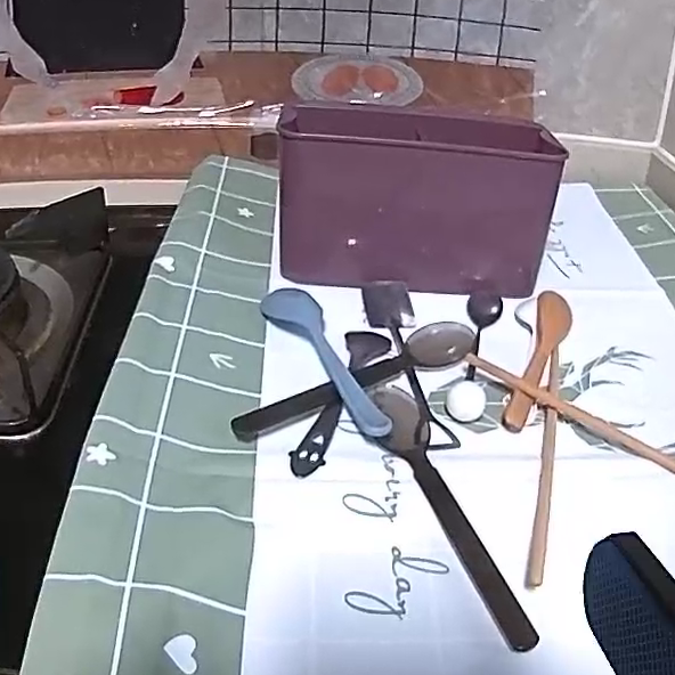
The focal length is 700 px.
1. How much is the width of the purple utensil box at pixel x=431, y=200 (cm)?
17.9 cm
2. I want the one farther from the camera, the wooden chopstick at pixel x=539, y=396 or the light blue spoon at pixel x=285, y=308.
The light blue spoon
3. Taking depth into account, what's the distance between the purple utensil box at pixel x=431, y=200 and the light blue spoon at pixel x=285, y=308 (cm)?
11.6 cm
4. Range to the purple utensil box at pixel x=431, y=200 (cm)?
43.7 cm
